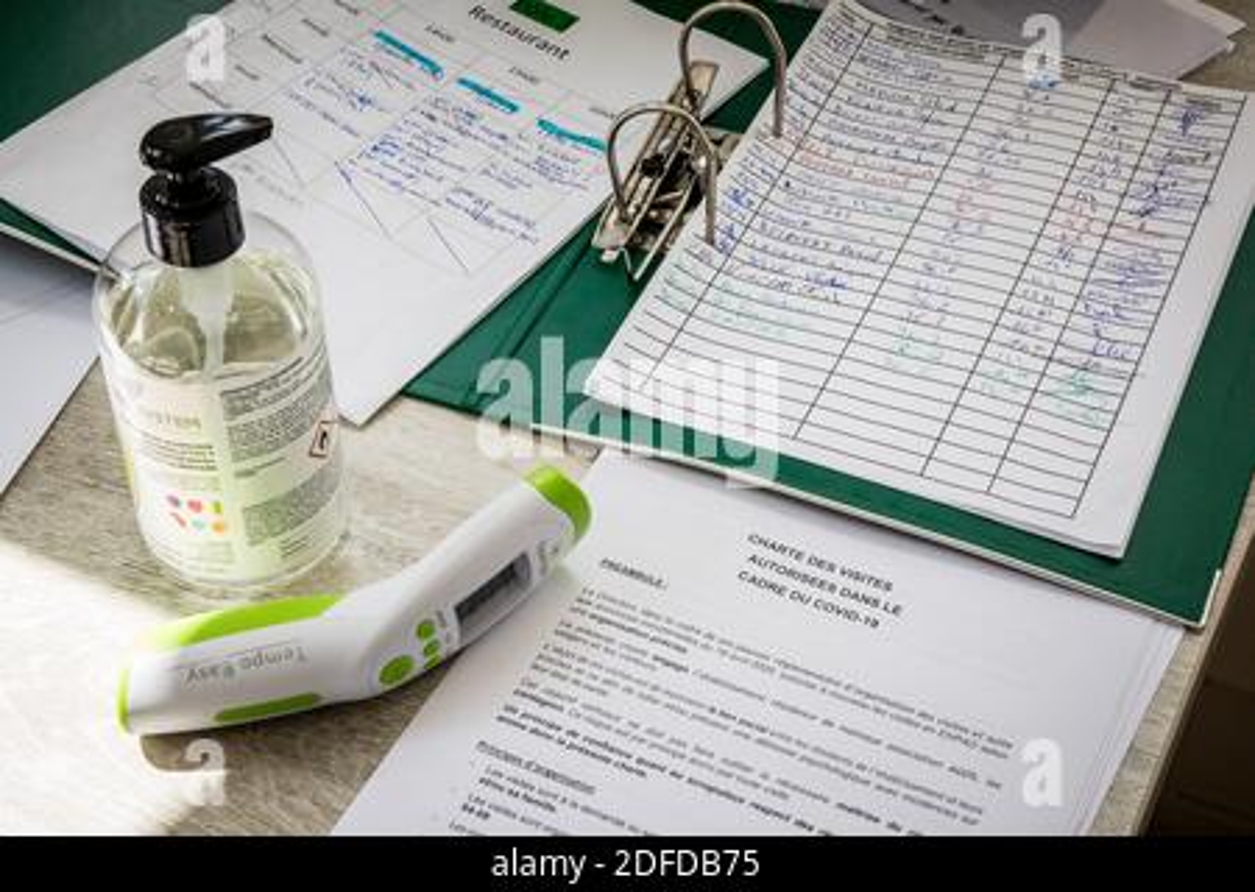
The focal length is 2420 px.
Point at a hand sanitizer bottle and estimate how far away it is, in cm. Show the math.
Position in the image: (218, 372)
Endpoints: (179, 121), (252, 583)
Size in the image = √((252 − 179)² + (583 − 121)²) = 468 px
Actual size ≈ 14.2 cm
Depth = focal length × actual size ÷ size in the image = 2420 × 14.2 ÷ 468 = 73.4 cm
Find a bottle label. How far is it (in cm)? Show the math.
Position in the image: (232, 466)
Endpoints: (104, 369), (338, 536)
Size in the image = √((338 − 104)² + (536 − 369)²) = 287 px
Actual size ≈ 8.8 cm
Depth = focal length × actual size ÷ size in the image = 2420 × 8.8 ÷ 287 = 74.2 cm
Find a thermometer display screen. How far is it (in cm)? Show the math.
Position in the image: (492, 597)
Endpoints: (461, 625), (525, 564)
Size in the image = √((525 − 461)² + (625 − 564)²) = 88 px
Actual size ≈ 2.8 cm
Depth = focal length × actual size ÷ size in the image = 2420 × 2.8 ÷ 88 = 77.0 cm
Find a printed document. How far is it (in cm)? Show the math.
Position in the image: (773, 689)
Endpoints: (405, 731), (1158, 673)
Size in the image = √((1158 − 405)² + (731 − 673)²) = 755 px
Actual size ≈ 23.5 cm
Depth = focal length × actual size ÷ size in the image = 2420 × 23.5 ÷ 755 = 75.3 cm
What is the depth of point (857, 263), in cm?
88.7
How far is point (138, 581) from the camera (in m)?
0.78
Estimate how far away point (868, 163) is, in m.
0.93
